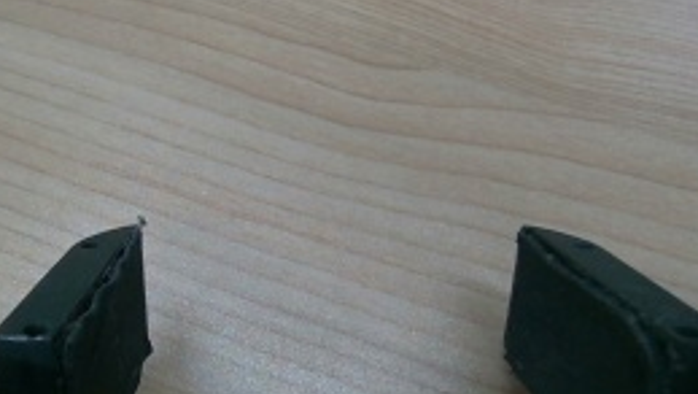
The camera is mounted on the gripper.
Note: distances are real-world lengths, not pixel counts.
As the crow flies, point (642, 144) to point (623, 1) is 4.4 cm.
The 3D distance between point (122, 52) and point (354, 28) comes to 5.6 cm.
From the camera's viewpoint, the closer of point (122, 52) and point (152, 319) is point (152, 319).
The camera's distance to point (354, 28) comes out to 14.6 cm.
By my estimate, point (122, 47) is 13.8 cm from the camera.
